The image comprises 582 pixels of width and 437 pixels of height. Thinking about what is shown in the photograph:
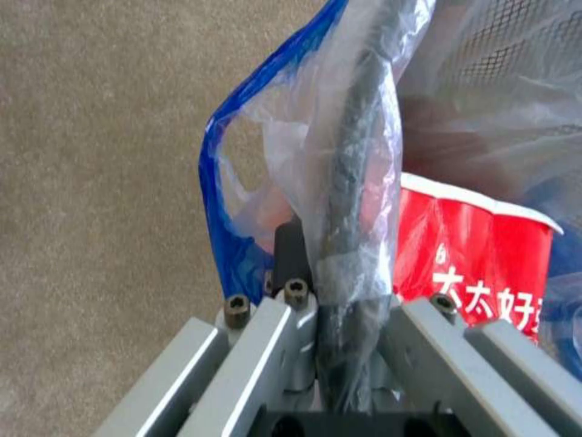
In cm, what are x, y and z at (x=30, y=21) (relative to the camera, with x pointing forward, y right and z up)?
(40.8, -36.2, 20.6)

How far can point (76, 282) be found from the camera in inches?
15.18

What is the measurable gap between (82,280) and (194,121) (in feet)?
0.751

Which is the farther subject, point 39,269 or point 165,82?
point 165,82

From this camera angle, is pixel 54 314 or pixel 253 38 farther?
pixel 253 38

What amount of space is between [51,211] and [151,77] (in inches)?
7.73

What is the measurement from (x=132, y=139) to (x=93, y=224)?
0.344 ft

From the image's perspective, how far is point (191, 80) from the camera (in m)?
0.470

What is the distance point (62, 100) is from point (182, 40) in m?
0.184

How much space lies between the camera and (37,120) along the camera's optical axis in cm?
39.5

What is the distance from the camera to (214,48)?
0.490 metres

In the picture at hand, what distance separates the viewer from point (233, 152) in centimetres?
45.8

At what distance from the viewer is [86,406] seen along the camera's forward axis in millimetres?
372

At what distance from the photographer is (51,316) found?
1.221 feet

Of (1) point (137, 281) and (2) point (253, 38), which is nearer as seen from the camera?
(1) point (137, 281)

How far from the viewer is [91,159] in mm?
410

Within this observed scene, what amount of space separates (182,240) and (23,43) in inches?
11.54

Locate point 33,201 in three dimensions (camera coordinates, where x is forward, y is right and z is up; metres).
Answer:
(0.382, -0.336, 0.017)

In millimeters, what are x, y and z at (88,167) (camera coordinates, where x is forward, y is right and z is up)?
(407, -281, 53)

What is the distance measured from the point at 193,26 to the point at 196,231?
0.256 m

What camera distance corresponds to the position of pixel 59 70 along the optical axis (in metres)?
0.412
